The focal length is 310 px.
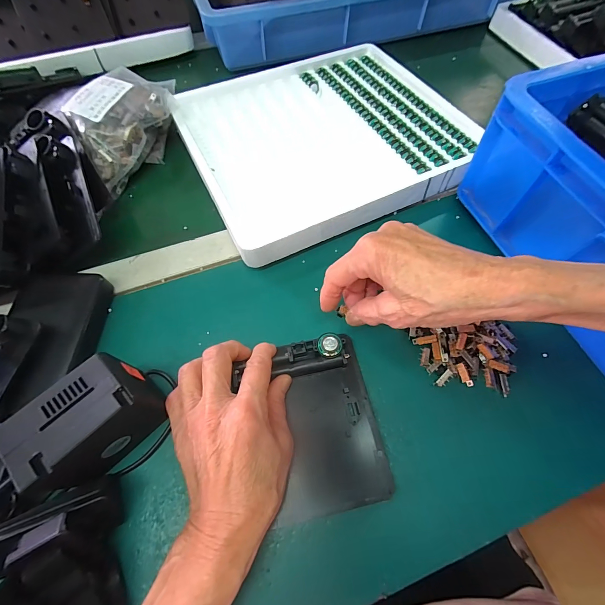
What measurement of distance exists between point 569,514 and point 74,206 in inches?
50.51

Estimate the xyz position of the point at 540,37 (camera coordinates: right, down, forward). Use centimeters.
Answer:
(37.6, -41.6, 48.0)

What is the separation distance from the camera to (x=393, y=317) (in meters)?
0.203

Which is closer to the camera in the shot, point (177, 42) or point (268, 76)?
point (268, 76)

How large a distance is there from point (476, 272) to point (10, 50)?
695 millimetres

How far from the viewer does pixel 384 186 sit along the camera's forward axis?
331mm

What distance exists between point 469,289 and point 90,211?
34.2 centimetres

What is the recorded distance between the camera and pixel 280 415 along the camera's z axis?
236mm

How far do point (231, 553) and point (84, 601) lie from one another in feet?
0.298

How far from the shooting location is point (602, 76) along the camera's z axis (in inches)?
10.87

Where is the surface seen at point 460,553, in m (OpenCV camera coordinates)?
(0.110, 0.173, 0.212)

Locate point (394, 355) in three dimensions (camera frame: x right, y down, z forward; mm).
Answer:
(83, 47, 276)

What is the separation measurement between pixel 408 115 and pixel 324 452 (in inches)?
15.95

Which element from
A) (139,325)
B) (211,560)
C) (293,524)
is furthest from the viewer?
(139,325)

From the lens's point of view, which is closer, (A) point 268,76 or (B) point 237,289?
(B) point 237,289

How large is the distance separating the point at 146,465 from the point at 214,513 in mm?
84

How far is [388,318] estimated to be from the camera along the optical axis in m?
0.205

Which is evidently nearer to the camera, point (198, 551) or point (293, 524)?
point (198, 551)

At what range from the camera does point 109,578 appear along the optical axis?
8.02 inches

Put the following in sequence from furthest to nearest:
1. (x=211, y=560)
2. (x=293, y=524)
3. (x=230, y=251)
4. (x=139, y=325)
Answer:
1. (x=230, y=251)
2. (x=139, y=325)
3. (x=293, y=524)
4. (x=211, y=560)

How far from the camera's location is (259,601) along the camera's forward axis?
0.206m

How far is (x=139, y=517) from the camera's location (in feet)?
0.752

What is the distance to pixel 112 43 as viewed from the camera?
0.463 metres
